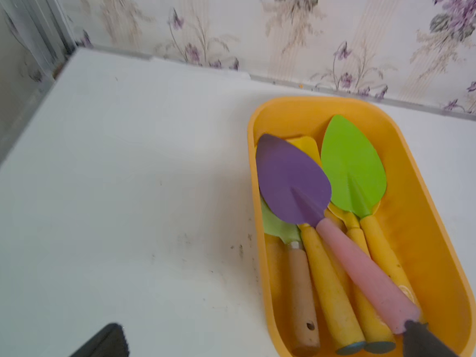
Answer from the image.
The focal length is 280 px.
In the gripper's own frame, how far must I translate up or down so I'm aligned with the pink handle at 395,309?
Down by 8.3 cm.
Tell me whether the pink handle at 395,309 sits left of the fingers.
No.
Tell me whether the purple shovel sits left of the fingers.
No.
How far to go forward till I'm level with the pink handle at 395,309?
7.8 cm.
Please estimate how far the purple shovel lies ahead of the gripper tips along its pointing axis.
19.8 cm.
